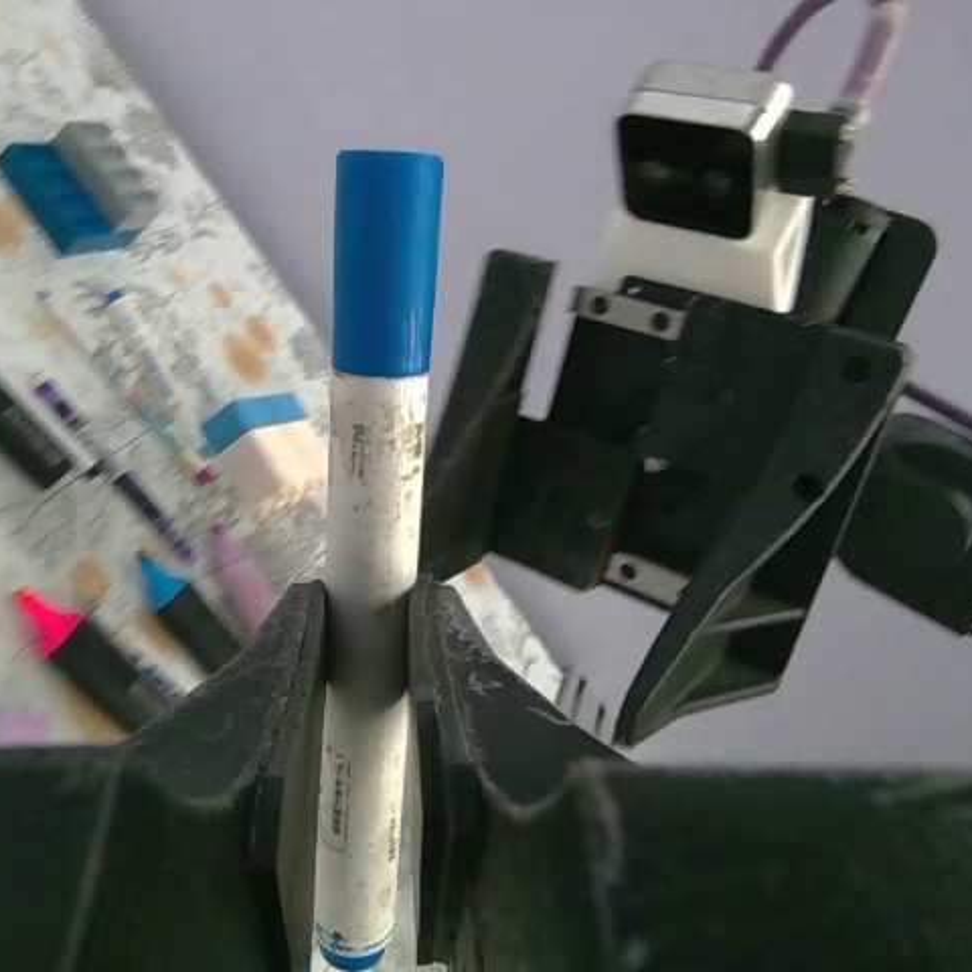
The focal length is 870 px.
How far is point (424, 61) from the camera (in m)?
0.62
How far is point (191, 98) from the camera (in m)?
0.68
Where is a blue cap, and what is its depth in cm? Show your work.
Pixel: (387, 181)
Edges: (381, 377), (390, 153)
Span in pixels = sqrt((390 - 381)^2 + (377 - 153)^2) = 224 px
True span: about 3.0 cm
Distance = focal length * true span / span in pixels = 870 * 3.0 / 224 = 11.7 cm
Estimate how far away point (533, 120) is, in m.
0.61
